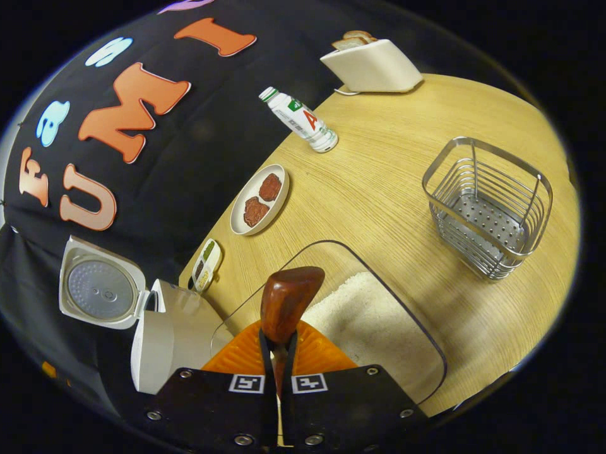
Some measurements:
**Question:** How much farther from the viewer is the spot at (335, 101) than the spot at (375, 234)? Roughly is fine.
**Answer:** 271 mm

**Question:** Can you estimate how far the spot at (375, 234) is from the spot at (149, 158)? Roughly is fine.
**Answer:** 718 mm

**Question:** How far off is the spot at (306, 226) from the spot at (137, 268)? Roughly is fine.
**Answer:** 396 mm

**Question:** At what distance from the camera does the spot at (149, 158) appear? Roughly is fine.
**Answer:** 504 mm

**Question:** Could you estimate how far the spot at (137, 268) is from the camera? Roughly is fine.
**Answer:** 336 mm

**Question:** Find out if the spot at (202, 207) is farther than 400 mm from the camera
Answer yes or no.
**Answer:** Yes

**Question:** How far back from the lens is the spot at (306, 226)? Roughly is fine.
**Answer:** 365 mm

